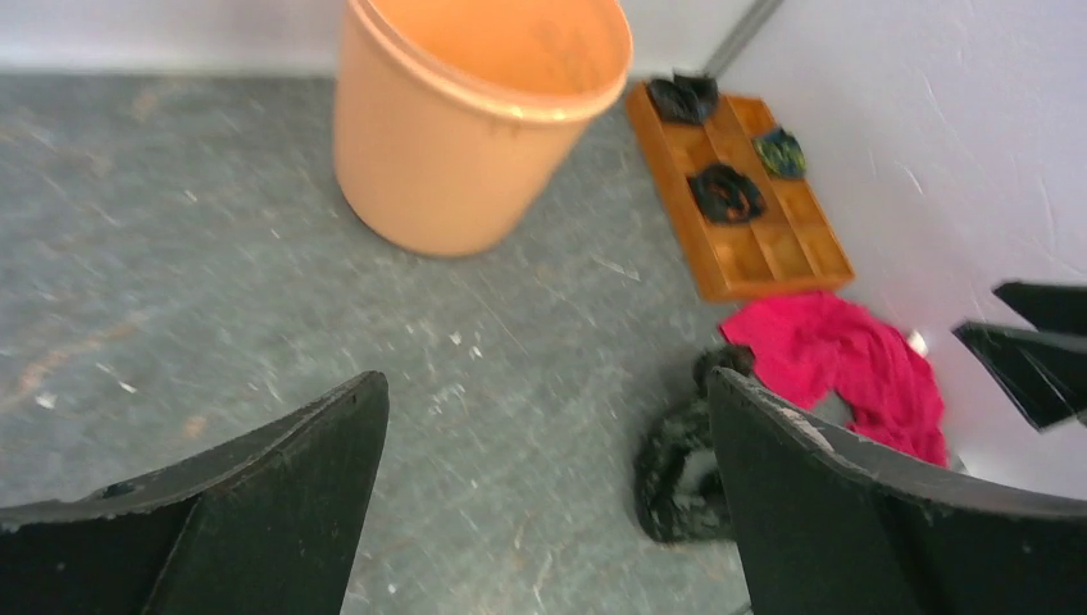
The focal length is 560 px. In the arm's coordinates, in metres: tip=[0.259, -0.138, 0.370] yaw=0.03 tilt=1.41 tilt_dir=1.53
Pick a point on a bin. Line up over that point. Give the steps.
Bin: pixel (476, 115)
Where the gripper would land: (372, 538)
Offset right in the picture ≈ 0.006 m
Offset up in the picture ≈ 0.251 m
Picture right, in the arm's axes = (cos(yaw), sin(yaw)) = (cos(0.03), sin(0.03)) = (1.000, 0.030)
Picture up, in the arm's axes = (-sin(yaw), cos(yaw)) = (-0.030, 1.000)
Move = offset right · picture right + offset up · picture up = 0.006 · (1.000, 0.030) + 0.251 · (-0.030, 1.000) = (-0.002, 0.251) m
Goal = tip + move = (0.259, -0.138) + (-0.002, 0.251) = (0.257, 0.113) m
Distance to move = √((-0.002)² + 0.251²) = 0.251 m
Lined up before moving (within 0.02 m)? 0.251 ≥ 0.02, so no
